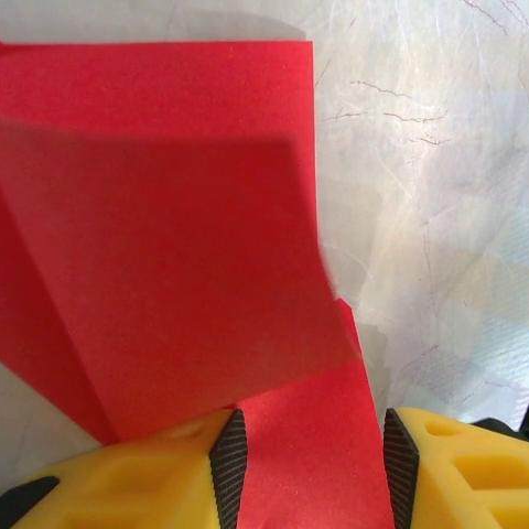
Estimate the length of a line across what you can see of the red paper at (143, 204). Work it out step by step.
Real size: about 6.3 cm
Edges: (122, 46), (173, 423)
Apparent size = sqrt((173 - 122)^2 + (423 - 46)^2) = 380 px
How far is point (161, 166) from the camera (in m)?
0.063
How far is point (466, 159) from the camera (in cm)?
14.0
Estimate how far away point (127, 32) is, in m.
0.057
